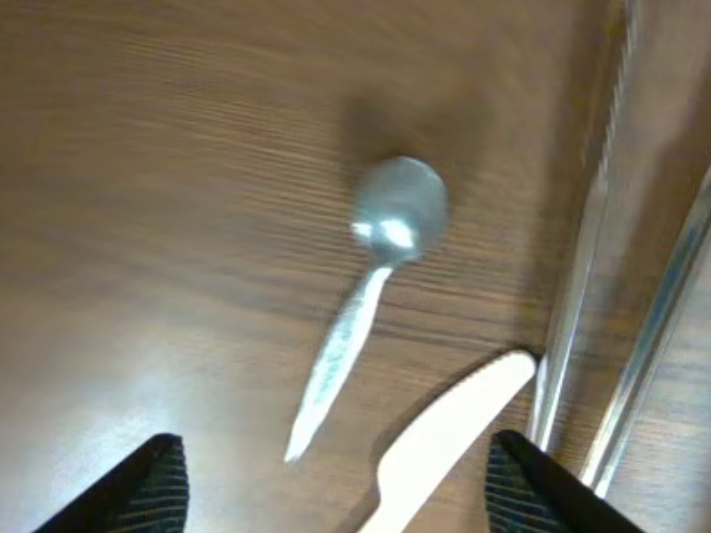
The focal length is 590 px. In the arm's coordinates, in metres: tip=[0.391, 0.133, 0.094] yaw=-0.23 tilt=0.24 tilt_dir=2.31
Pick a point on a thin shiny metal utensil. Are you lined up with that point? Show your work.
Thin shiny metal utensil: pixel (401, 196)
Spot straight below the gripper: (400, 262)
Error right in the picture ≈ 0.000 m
Error up in the picture ≈ 0.023 m
Picture right, in the arm's axes = (cos(yaw), sin(yaw)) = (cos(-0.23), sin(-0.23)) = (0.974, -0.228)
Picture up, in the arm's axes = (-sin(yaw), cos(yaw)) = (0.228, 0.974)
Move = error right * picture right + error up * picture up = 0.000 * (0.974, -0.228) + 0.023 * (0.228, 0.974) = (0.005, 0.022) m
Goal = tip + move = (0.391, 0.133) + (0.005, 0.022) = (0.396, 0.155) m
Distance to move = sqrt(0.005^2 + 0.022^2) = 0.023 m
Lined up (within 0.02 m)? 0.023 >= 0.02, so no
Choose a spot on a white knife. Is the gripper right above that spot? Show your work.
White knife: pixel (421, 455)
Spot straight below the gripper: (400, 262)
Error right in the picture ≈ 0.011 m
Error up in the picture ≈ -0.077 m
Picture right, in the arm's axes = (cos(yaw), sin(yaw)) = (cos(-0.23), sin(-0.23)) = (0.974, -0.228)
Picture up, in the arm's axes = (-sin(yaw), cos(yaw)) = (0.228, 0.974)
Move = error right * picture right + error up * picture up = 0.011 * (0.974, -0.228) + (-0.077) * (0.228, 0.974) = (-0.007, -0.078) m
Goal = tip + move = (0.391, 0.133) + (-0.007, -0.078) = (0.384, 0.055) m
Distance to move = sqrt((-0.007)^2 + (-0.078)^2) = 0.078 m
Lined up (within 0.02 m)? 0.078 >= 0.02, so no
